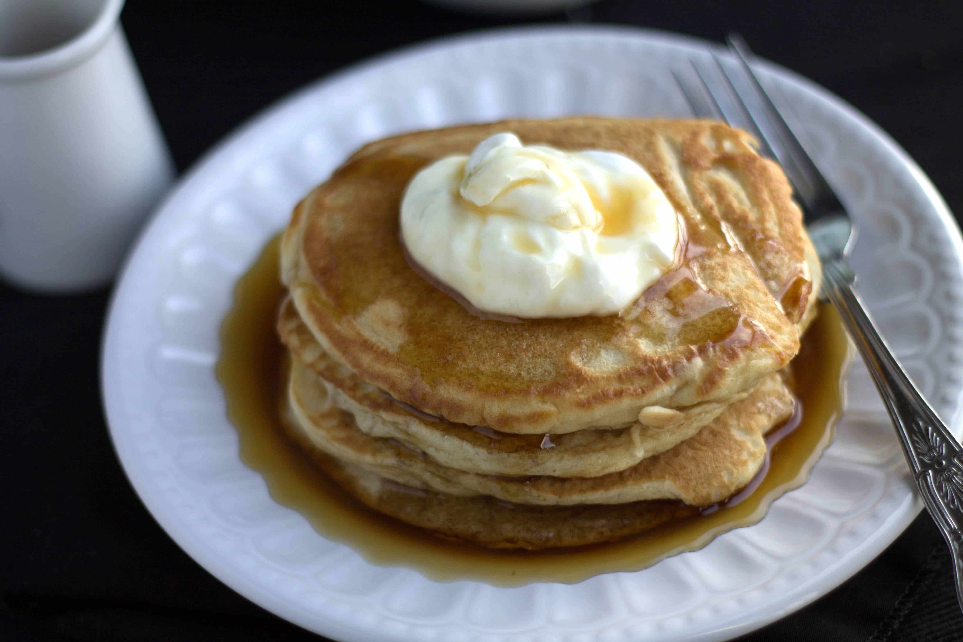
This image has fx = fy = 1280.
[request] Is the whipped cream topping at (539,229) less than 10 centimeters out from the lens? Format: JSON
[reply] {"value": false}
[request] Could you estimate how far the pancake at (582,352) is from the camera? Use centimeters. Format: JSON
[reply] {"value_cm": 24.1}
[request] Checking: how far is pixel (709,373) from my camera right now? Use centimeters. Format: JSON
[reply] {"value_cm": 23.7}
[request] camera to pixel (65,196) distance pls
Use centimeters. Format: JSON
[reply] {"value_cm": 30.4}
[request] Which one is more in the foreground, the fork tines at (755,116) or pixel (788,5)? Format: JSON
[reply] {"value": "fork tines at (755,116)"}
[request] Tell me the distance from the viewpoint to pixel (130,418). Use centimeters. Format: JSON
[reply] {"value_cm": 27.0}
